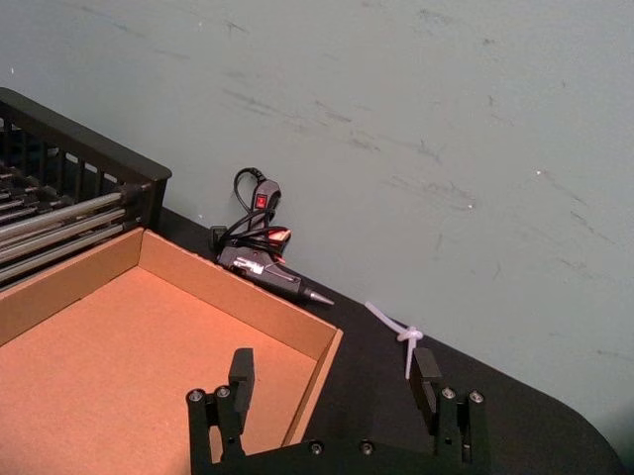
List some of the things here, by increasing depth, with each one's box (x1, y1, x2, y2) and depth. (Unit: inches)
1. metal rod: [0, 209, 125, 264]; 9.6 in
2. metal rod: [0, 224, 124, 283]; 9.9 in
3. metal rod: [0, 192, 122, 241]; 10.0 in
4. cardboard box: [0, 230, 342, 475]; 10.6 in
5. white zip tie: [365, 301, 424, 380]; 15.3 in
6. black glue gun: [210, 168, 334, 305]; 15.3 in
7. black plastic crate: [0, 88, 171, 229]; 16.6 in

